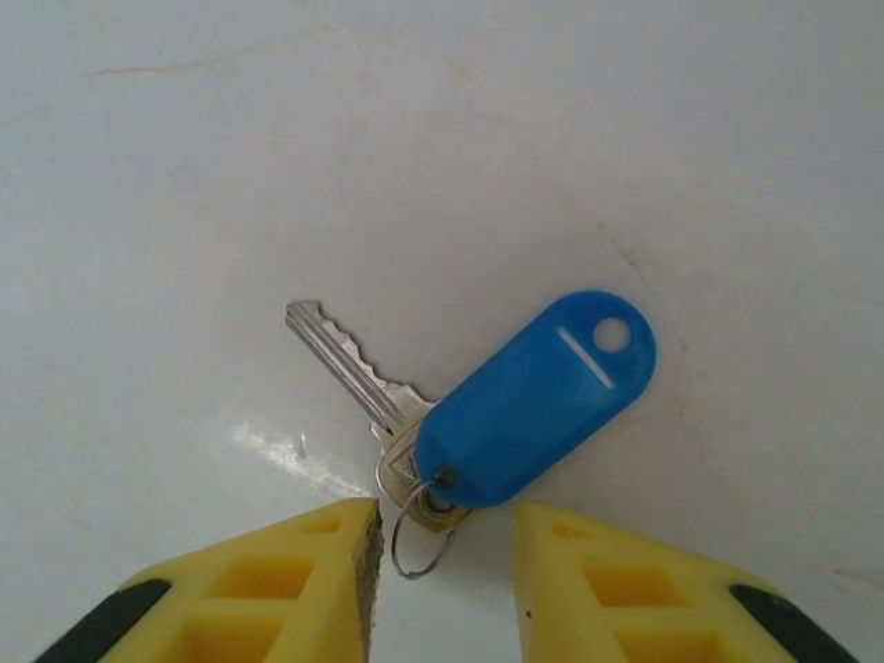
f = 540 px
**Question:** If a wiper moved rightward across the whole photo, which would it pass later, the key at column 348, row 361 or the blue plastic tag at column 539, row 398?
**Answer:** the blue plastic tag

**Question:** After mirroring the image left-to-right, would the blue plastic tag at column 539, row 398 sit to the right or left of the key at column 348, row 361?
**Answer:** left

